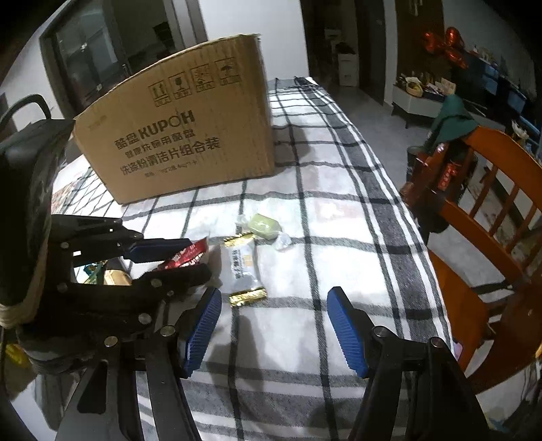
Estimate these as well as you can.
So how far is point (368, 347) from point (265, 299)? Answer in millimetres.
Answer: 88mm
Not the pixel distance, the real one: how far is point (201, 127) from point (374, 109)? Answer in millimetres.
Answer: 2580mm
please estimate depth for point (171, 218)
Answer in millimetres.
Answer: 212mm
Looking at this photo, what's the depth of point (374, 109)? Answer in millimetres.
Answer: 1950mm
